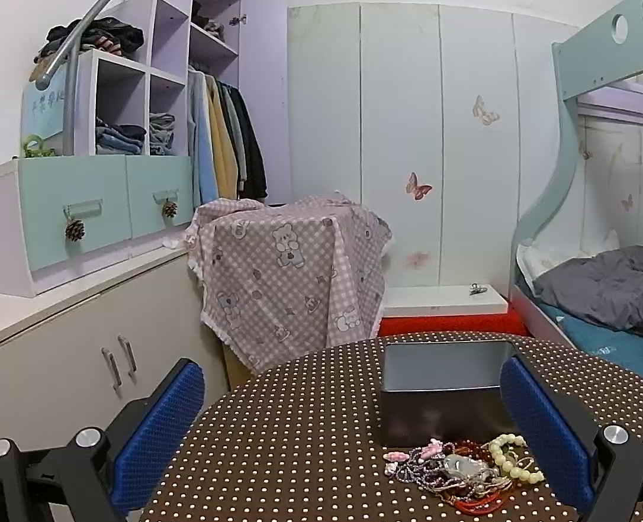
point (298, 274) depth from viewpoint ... 109.3 centimeters
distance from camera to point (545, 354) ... 42.6 centimeters
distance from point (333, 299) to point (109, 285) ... 60.5 centimeters
